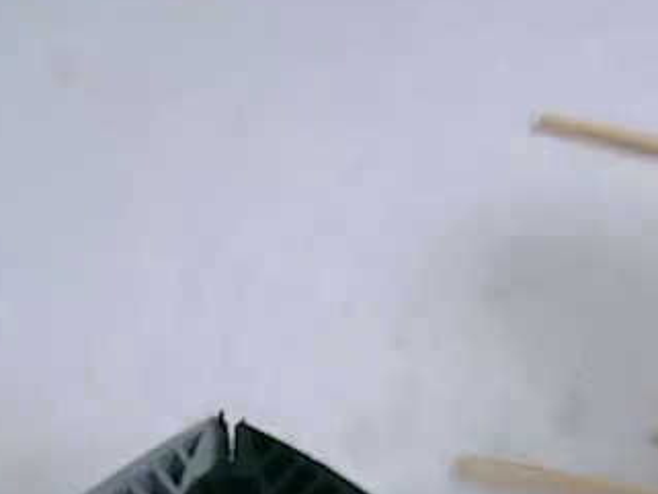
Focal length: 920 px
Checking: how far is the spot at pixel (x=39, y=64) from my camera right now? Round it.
37 centimeters
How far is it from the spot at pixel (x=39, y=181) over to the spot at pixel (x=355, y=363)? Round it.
14 centimeters
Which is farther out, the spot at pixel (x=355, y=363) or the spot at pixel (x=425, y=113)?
the spot at pixel (x=425, y=113)
